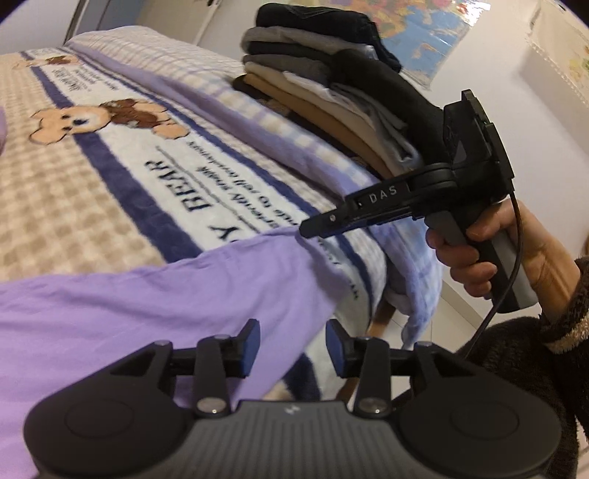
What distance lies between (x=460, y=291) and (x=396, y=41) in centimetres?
145.8

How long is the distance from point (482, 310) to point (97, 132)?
1823 millimetres

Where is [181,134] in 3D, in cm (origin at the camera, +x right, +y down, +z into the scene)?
(-15.8, -17.8, 34.1)

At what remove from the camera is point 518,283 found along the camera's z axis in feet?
0.572

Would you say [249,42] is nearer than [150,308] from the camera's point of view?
No

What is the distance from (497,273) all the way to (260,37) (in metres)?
0.513

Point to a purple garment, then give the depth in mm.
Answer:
[154,306], 152 mm

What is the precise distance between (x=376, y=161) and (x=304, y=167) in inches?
4.60

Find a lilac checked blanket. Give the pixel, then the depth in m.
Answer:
[279, 125], 0.404 m

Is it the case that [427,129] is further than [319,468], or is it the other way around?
[427,129]

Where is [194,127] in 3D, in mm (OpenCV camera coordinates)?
(-153, -207, 377)

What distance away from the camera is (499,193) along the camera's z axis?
0.528 feet

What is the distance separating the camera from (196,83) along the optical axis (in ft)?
1.384

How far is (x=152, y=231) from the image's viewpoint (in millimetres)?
197

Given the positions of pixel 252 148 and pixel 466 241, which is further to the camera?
pixel 252 148

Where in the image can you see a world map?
(420, 33)

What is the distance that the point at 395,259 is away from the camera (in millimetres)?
422

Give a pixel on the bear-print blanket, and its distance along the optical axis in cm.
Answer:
[74, 177], 18.8 cm

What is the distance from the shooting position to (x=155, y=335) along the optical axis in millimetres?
140

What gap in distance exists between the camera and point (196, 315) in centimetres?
16.2

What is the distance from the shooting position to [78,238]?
15.5cm
